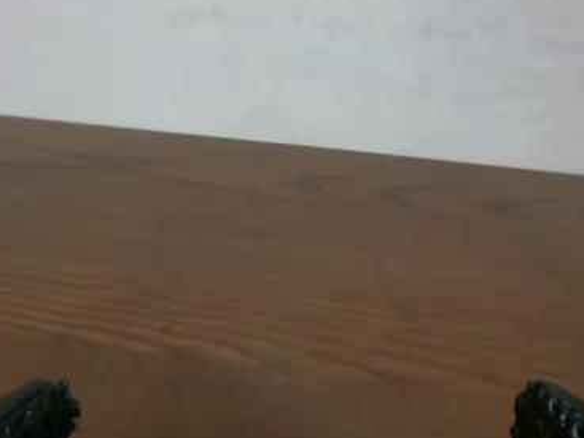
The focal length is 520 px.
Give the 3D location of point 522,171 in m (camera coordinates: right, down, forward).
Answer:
(0.270, -0.056, 0.601)

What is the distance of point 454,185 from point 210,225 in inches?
10.67

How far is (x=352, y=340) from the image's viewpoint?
34.7 centimetres

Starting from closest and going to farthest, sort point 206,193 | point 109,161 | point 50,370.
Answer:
1. point 50,370
2. point 206,193
3. point 109,161

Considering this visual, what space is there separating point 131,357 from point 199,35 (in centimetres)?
38.1

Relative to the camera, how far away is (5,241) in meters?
0.417

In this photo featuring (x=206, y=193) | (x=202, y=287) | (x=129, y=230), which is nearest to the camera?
(x=202, y=287)

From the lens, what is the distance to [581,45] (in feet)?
1.758

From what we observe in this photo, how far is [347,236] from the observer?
45.8cm

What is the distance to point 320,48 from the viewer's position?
1.851 feet

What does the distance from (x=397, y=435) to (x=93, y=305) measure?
220 mm

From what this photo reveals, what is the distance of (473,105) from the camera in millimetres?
579

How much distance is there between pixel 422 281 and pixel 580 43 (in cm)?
32.9

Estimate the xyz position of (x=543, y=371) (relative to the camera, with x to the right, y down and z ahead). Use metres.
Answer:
(0.163, 0.099, 0.332)

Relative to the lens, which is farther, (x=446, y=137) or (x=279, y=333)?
(x=446, y=137)

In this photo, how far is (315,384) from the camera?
0.312 meters

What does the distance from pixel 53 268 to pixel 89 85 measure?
30.1 centimetres

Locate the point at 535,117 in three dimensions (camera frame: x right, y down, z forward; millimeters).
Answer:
(274, -114, 578)

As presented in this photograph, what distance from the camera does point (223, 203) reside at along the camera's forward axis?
494 mm

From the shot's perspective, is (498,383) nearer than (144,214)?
Yes

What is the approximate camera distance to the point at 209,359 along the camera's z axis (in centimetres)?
32.5

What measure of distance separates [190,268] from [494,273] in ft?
0.809
